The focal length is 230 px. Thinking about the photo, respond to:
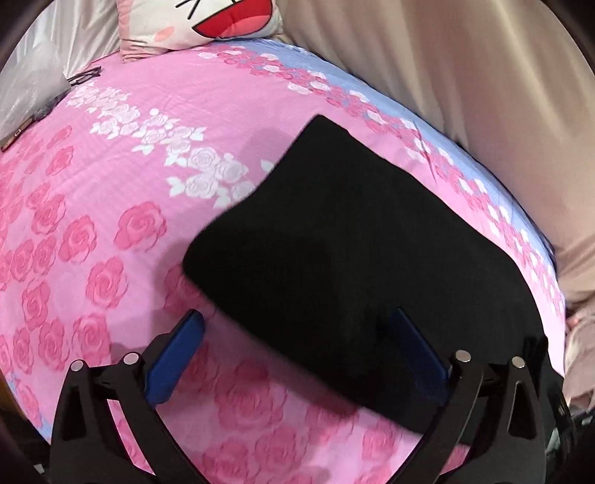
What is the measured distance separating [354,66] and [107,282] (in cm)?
55.9

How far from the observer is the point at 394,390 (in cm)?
10.6

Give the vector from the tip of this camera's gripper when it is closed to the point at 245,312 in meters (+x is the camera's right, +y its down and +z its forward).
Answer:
(-0.025, 0.001, -0.018)

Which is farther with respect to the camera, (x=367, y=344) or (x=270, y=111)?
(x=270, y=111)

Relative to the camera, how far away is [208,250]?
0.401ft

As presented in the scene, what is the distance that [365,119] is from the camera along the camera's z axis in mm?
285

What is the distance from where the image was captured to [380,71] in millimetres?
354

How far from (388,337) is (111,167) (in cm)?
23.9

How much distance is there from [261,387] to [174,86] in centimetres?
33.2

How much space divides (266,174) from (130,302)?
0.13 metres

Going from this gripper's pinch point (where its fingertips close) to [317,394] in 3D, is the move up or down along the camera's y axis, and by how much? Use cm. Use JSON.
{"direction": "down", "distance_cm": 4.9}

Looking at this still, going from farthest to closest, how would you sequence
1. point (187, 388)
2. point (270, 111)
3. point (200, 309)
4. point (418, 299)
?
point (270, 111)
point (418, 299)
point (200, 309)
point (187, 388)

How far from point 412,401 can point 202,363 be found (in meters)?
0.13

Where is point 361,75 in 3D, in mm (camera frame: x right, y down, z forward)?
(150, -375, 391)

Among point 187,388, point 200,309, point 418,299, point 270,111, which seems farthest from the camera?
point 270,111

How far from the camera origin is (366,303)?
0.13 m

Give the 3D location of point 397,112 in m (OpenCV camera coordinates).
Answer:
(0.201, -0.252, 0.355)

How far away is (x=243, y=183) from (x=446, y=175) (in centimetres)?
30.6

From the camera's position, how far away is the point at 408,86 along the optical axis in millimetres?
344

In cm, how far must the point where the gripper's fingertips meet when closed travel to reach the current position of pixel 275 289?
1.8

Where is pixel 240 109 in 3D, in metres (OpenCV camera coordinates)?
(-0.058, -0.146, 0.212)

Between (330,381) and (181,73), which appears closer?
(330,381)

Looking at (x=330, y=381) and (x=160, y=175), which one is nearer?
(x=330, y=381)

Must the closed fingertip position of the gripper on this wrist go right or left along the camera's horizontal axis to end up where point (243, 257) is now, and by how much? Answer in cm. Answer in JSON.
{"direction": "left", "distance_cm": 2.7}

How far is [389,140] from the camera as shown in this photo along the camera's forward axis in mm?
270

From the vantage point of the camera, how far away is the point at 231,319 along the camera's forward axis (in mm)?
114

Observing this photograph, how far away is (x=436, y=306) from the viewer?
0.14m
